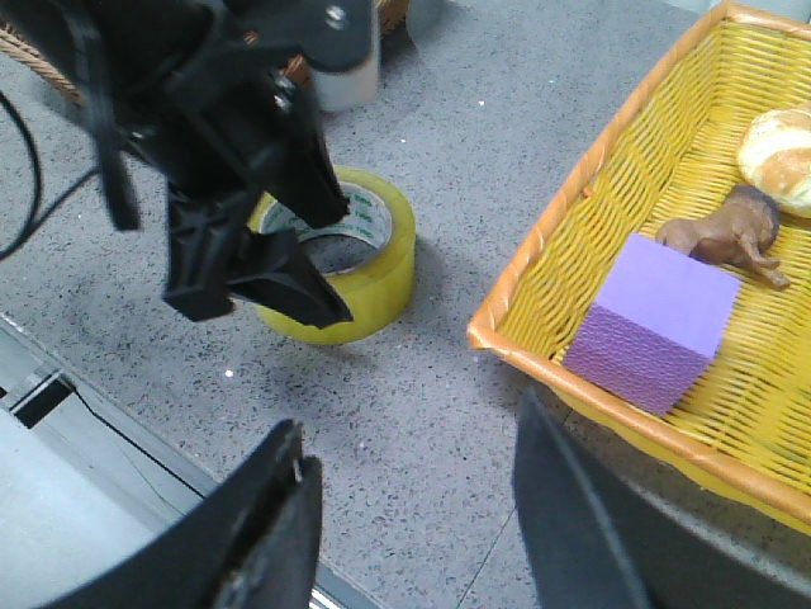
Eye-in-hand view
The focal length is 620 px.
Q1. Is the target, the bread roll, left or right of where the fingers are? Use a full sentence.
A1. Relative to my fingers, the bread roll is on my right.

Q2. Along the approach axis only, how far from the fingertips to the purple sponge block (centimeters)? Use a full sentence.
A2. For the fingertips to be even with the purple sponge block, the arm must advance 17.8 cm.

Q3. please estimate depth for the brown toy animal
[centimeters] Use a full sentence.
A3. From where the picture was taken, the brown toy animal is about 39.1 cm away.

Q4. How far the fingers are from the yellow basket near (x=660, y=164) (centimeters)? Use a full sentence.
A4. The distance from the fingertips to the yellow basket near (x=660, y=164) is 39.8 cm.

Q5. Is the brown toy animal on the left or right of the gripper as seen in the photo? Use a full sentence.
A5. In the photo, the brown toy animal is found to the right of the gripper.

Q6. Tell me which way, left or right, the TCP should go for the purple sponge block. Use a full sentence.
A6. To bring the tool in line with the purple sponge block, nudge it right.

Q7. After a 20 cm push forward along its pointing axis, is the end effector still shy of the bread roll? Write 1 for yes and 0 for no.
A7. 1

